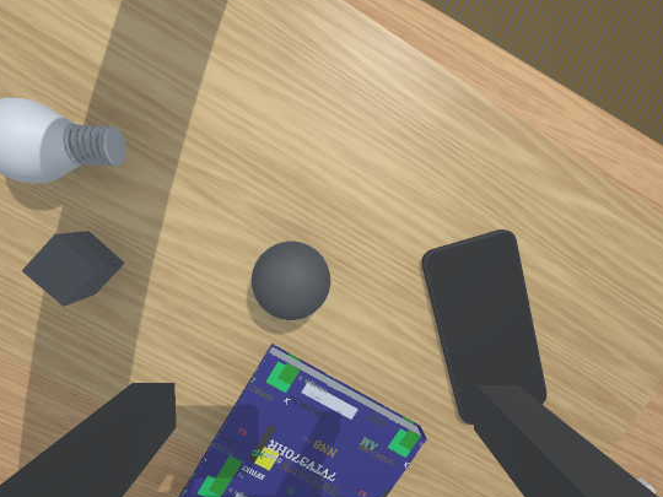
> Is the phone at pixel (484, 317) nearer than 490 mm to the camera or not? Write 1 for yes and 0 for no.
1
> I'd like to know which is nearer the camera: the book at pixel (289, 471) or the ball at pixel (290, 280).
The ball.
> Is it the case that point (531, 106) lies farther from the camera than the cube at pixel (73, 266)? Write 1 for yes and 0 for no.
1
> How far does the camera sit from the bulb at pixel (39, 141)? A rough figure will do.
215 mm.
